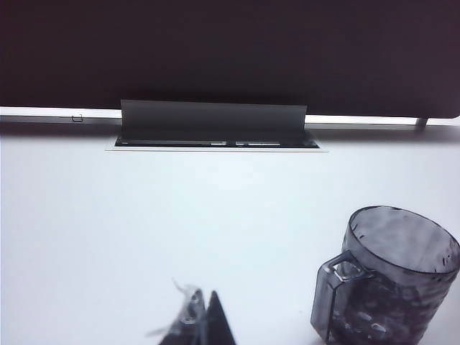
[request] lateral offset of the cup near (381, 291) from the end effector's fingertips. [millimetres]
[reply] Right by 104 millimetres.
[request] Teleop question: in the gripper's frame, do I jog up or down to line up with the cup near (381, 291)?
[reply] Down.
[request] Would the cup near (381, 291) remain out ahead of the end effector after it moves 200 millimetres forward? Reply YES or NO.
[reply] NO.
